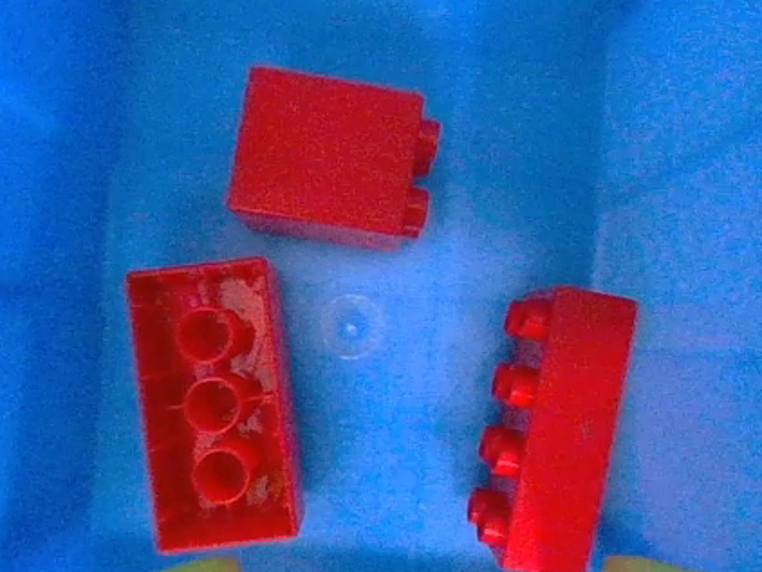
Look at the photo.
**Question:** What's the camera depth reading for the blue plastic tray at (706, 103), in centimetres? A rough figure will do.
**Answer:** 14cm

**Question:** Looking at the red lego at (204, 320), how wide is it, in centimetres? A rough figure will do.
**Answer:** 3cm

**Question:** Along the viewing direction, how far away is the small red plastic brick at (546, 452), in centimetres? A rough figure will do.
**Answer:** 16cm

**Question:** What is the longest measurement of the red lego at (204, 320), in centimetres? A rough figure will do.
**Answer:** 6cm

